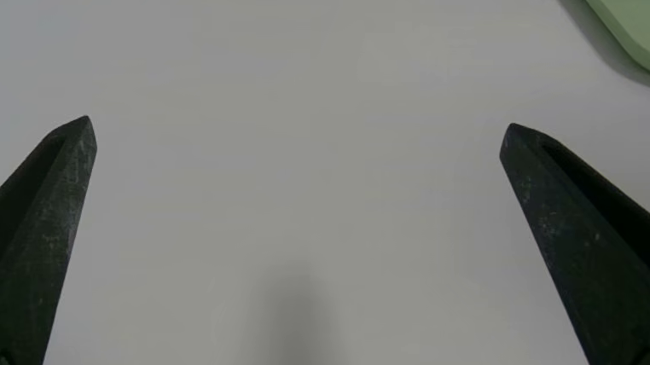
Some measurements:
How far does point x=184, y=252 lie from the point of view of this shot in centimetres? Just the number.
22.5
How far does point x=78, y=3 lie from the point of view of this shot in centimetres? Just the number.
33.6
How far does point x=248, y=317 lie from the point of view of this shot in centimetres? Just the number.
20.9
How far does point x=293, y=31 lie from the point of view of this shot in centimetres? Just the number.
31.7
How far does point x=648, y=266 lie from the point of view of this shot in centimetres? Just the number.
9.1
How far does point x=426, y=132 lie from the point of view of this shot in centimetres? Just the number.
26.8
